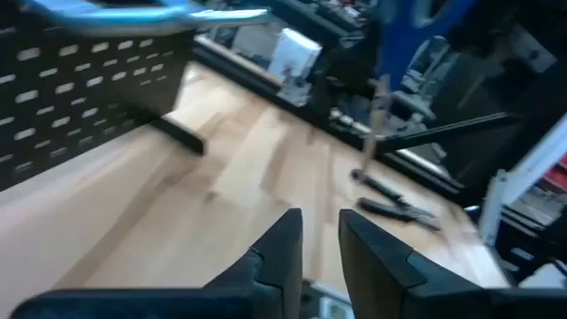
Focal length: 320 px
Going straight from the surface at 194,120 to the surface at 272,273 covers 15.3 inches.
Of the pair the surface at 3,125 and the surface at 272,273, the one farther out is the surface at 3,125.
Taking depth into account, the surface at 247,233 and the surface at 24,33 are 8.4 inches apart.
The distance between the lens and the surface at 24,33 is 6.6 inches.
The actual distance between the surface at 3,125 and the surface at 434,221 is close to 21.6 inches.
